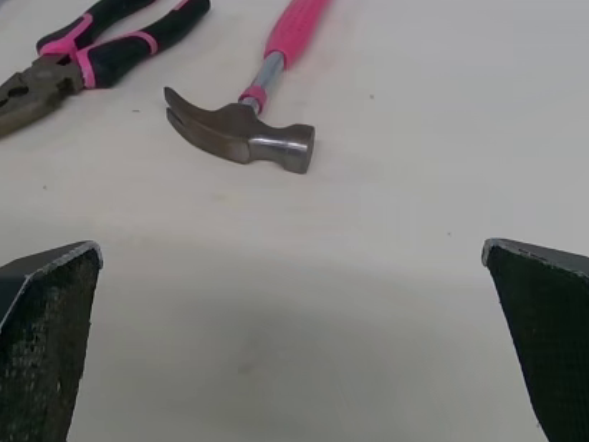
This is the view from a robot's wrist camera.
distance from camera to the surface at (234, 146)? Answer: About 23.7cm
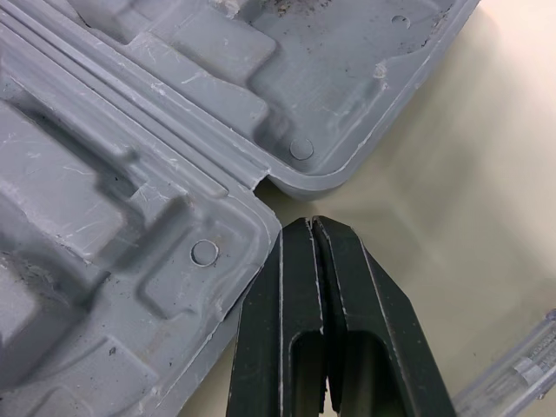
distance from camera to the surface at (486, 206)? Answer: About 11.4cm
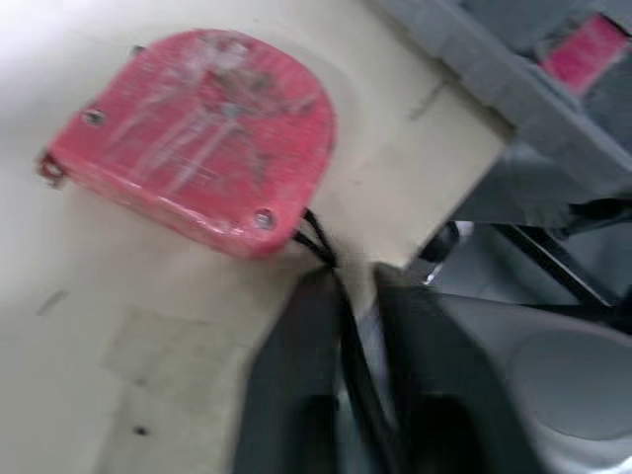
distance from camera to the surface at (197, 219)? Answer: About 8.2cm
